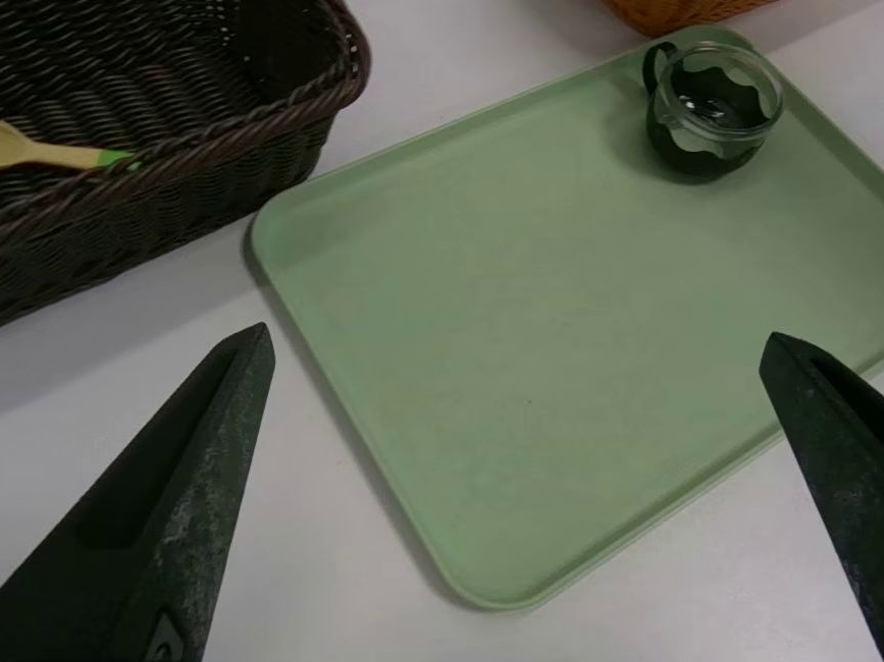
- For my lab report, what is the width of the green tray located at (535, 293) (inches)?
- 10.7 inches.
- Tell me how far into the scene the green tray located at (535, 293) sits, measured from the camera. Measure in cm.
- 38.6 centimeters.
